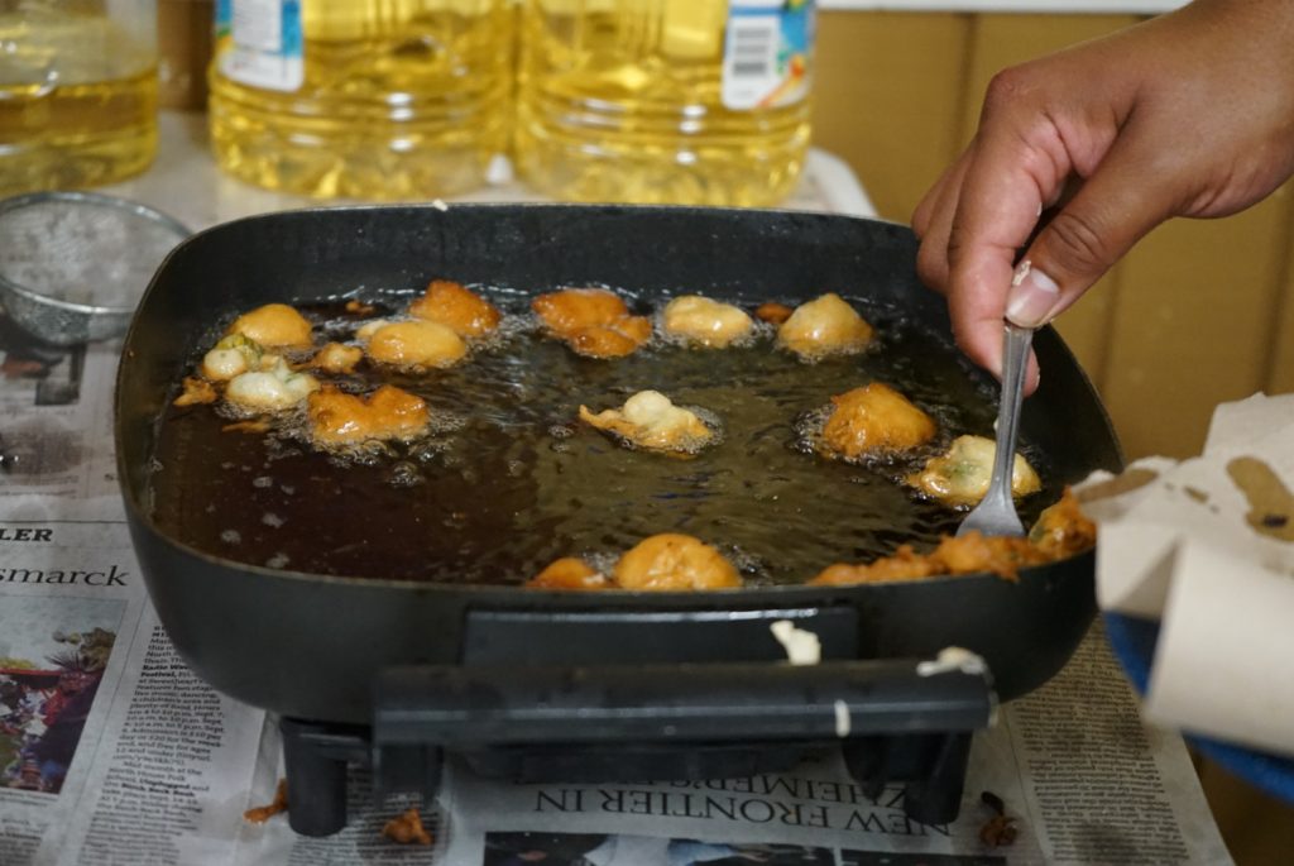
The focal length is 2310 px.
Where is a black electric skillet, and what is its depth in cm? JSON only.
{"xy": [589, 640], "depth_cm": 65.3}
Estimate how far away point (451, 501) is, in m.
0.780
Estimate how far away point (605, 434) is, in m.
0.833
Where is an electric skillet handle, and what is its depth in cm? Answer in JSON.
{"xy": [672, 701], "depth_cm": 63.0}
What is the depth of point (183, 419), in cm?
82.5
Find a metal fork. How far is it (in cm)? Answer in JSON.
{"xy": [1005, 454], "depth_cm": 76.3}
